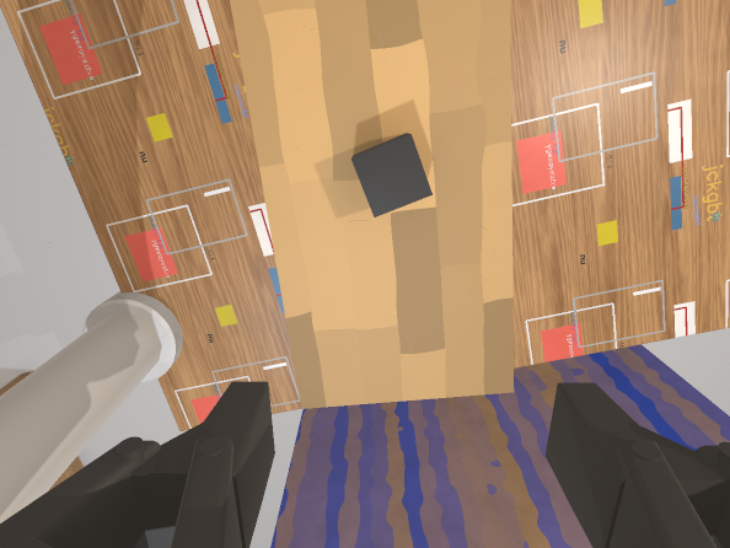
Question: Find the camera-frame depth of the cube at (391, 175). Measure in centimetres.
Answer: 34.7 centimeters

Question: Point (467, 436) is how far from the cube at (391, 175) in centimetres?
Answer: 60.6 centimeters

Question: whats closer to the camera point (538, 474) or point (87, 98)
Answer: point (87, 98)

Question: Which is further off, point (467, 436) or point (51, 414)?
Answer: point (467, 436)

